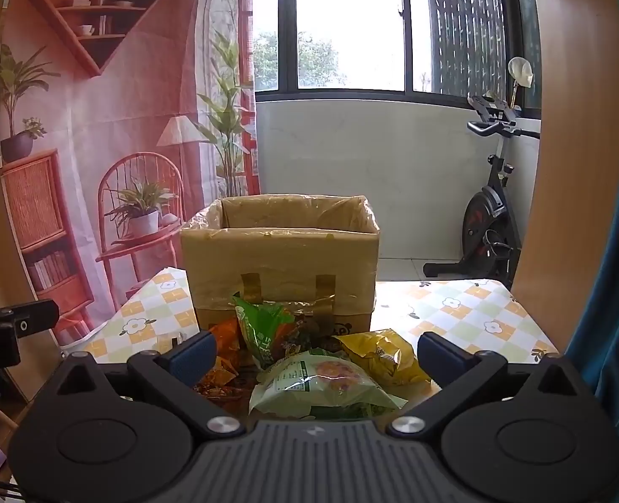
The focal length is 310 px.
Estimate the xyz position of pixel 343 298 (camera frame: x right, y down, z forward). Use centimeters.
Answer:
(5.1, 7.1, 47.0)

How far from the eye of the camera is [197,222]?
500mm

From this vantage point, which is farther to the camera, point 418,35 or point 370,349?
point 418,35

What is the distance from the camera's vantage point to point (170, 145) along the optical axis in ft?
3.832

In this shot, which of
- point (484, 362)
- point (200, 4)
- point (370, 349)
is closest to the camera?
point (484, 362)

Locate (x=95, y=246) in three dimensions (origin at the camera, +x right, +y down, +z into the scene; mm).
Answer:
(-793, -24, 971)

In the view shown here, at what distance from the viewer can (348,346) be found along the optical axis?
0.433 m

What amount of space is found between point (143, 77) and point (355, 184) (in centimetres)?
130.0

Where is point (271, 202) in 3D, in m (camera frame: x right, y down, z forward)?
(-0.075, -0.097, 0.619)

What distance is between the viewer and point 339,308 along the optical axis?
0.476 m

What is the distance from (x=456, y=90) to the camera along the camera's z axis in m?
1.680

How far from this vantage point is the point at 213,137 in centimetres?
135.6

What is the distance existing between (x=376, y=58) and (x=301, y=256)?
177.6 centimetres

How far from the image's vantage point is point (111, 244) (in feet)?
3.390

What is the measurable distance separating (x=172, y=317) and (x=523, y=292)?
82.6 centimetres

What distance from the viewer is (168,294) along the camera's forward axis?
0.694 m

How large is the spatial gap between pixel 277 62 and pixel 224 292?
1.786 meters

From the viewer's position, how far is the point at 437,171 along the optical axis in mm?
1741

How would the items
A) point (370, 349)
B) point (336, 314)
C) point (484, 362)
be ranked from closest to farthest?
point (484, 362)
point (370, 349)
point (336, 314)

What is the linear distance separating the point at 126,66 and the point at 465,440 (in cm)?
132.9

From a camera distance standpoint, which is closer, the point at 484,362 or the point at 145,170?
the point at 484,362

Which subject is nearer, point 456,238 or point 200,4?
point 200,4

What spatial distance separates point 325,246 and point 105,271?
0.999 meters
